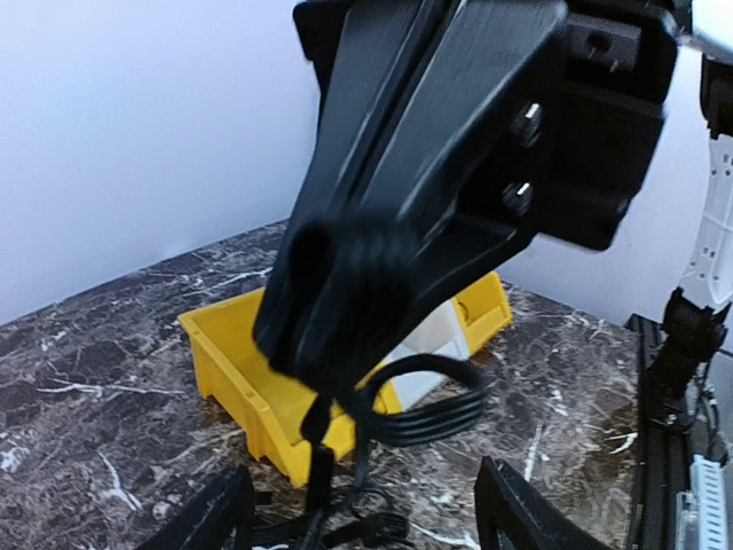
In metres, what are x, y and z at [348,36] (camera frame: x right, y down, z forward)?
(-0.002, -0.050, 0.071)

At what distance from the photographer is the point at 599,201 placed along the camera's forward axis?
9.0 centimetres

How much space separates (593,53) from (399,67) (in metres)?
0.050

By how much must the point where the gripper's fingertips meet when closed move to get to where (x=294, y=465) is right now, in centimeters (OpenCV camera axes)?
(-4.7, 8.1, 16.4)

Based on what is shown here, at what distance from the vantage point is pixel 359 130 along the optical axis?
0.062 meters

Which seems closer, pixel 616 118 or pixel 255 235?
pixel 616 118

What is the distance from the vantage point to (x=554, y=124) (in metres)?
0.077

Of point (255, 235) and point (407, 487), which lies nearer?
point (407, 487)

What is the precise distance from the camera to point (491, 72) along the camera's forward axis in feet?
0.184

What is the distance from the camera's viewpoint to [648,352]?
0.487 meters

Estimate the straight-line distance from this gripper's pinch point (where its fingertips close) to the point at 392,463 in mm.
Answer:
245

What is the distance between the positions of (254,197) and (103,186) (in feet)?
1.057

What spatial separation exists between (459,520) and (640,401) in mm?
308

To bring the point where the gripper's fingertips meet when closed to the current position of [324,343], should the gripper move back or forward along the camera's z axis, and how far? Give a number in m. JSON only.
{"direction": "back", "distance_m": 0.037}

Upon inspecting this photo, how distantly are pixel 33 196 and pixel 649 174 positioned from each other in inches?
36.99

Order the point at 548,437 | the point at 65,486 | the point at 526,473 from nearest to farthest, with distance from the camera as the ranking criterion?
the point at 65,486, the point at 526,473, the point at 548,437

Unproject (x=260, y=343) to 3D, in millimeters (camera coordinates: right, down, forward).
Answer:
(-15, 10, 59)

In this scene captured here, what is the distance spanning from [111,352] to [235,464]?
0.698 ft

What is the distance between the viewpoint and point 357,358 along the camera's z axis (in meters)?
0.061

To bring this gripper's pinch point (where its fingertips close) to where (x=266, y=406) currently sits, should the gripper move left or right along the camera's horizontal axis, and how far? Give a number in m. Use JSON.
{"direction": "left", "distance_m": 0.065}

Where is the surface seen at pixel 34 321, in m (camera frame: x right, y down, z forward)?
(-0.427, 0.059, 0.397)

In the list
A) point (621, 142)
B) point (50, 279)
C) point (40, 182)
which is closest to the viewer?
point (621, 142)

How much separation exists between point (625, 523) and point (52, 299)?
748 mm

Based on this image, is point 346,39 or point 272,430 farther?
point 272,430

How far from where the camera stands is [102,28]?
38.8 cm

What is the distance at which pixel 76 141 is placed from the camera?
0.428 meters

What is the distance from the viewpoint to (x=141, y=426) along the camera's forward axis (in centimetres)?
30.3
